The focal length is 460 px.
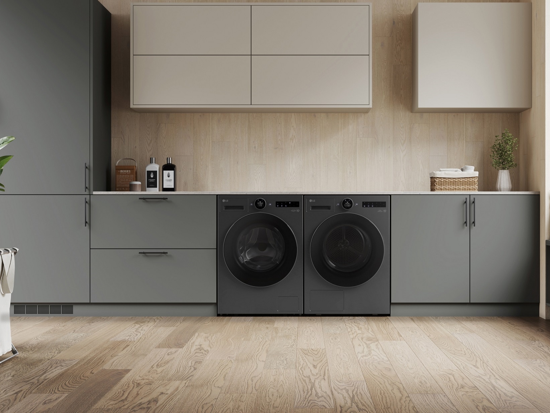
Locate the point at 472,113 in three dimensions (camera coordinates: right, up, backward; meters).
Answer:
(1.51, 0.71, -3.45)

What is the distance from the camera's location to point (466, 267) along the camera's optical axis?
9.79 feet

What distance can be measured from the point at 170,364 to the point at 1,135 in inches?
80.9

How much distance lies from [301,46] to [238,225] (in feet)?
4.34

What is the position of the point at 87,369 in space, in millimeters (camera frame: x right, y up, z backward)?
(-830, -722, -2105)

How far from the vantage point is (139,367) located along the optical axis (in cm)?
212

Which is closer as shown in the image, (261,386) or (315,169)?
(261,386)

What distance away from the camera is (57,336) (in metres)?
2.68

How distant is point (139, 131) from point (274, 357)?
2.16 meters

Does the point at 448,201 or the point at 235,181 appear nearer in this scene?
the point at 448,201

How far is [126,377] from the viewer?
6.55ft

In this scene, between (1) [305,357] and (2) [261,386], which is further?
(1) [305,357]

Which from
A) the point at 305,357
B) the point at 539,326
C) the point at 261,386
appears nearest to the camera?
the point at 261,386

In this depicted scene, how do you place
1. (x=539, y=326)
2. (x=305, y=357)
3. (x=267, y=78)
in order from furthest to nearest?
1. (x=267, y=78)
2. (x=539, y=326)
3. (x=305, y=357)

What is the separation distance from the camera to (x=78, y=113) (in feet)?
10.4

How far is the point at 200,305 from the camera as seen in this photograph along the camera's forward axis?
312 cm

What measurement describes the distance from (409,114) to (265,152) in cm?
115

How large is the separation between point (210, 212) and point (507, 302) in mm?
2069

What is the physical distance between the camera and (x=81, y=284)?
10.3 ft

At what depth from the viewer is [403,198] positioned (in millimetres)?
3015

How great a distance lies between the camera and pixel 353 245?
301 centimetres

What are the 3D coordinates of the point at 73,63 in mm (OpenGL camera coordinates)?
(-1332, 947, -3154)

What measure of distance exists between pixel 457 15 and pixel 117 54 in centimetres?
253
